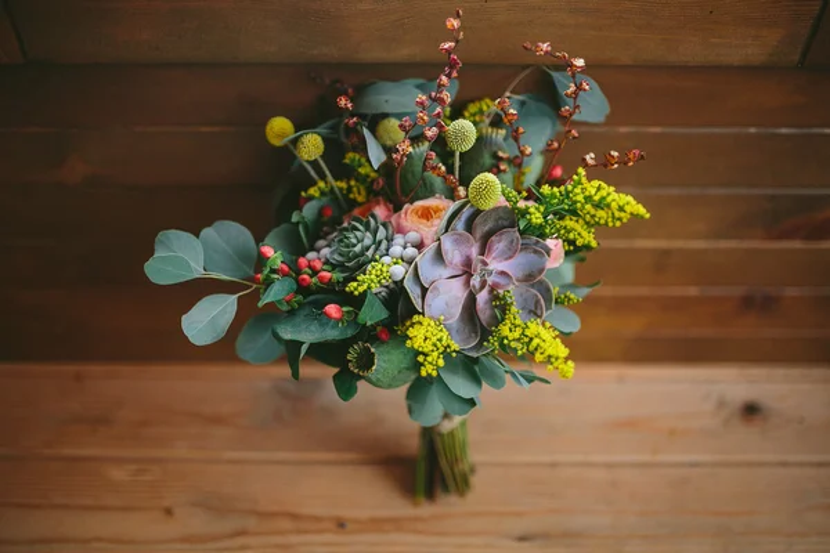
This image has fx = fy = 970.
Quick check: width of the eucalyptus leaf @ <314, 322>? ~34 millimeters
Check whether the width of the bouquet @ <419, 246> is under 500 millimeters. yes
Exceeds 200 millimeters in width: the succulent rosette @ <480, 275>? no
